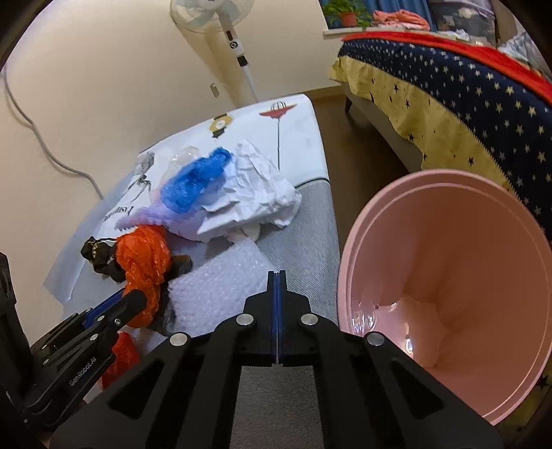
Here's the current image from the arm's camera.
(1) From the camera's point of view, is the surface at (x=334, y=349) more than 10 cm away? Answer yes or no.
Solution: No.
